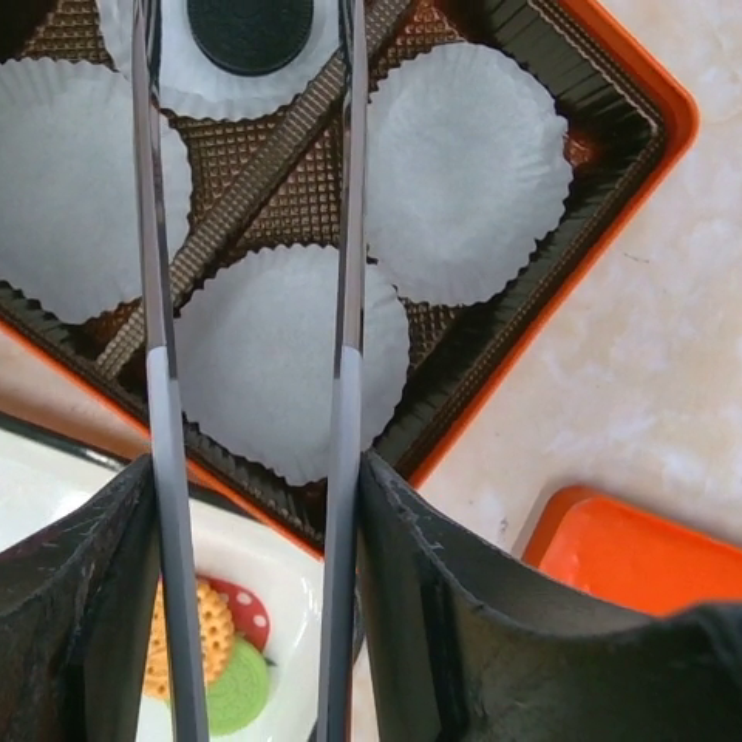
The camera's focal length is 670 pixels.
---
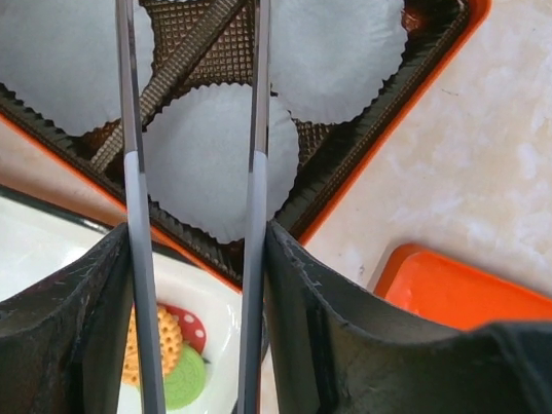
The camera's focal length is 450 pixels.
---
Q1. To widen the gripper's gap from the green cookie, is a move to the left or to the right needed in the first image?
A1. Right.

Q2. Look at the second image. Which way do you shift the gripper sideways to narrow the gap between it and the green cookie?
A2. Left.

